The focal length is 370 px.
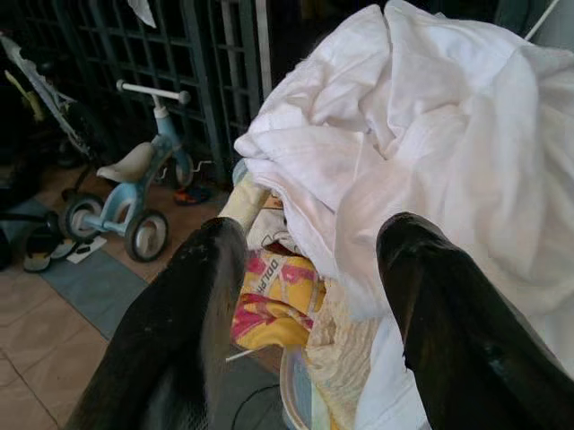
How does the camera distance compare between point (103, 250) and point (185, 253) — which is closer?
point (185, 253)

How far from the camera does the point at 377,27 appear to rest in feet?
0.962

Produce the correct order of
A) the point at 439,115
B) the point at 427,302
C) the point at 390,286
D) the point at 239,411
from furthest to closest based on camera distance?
the point at 239,411
the point at 439,115
the point at 390,286
the point at 427,302

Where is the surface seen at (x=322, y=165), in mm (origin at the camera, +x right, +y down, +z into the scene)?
(22, -33, 246)

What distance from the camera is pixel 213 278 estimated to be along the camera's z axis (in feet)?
0.236

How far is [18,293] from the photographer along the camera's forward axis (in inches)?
42.06

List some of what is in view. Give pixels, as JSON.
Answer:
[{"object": "pale basket", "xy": [296, 394]}]

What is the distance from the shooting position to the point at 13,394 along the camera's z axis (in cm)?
87.5

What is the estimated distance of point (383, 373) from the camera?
21.2 cm

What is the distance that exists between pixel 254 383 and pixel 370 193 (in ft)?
2.539

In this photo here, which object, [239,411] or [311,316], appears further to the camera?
[239,411]

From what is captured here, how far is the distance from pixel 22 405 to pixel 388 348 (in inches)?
40.39

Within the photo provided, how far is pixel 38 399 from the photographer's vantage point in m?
0.868

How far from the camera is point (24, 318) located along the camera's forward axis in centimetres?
100.6

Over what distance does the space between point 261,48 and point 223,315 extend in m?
1.094

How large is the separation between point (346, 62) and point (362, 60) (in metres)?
0.014

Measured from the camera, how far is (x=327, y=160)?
0.246 meters

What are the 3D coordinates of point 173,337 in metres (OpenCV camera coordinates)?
(-0.019, 0.020, 0.059)
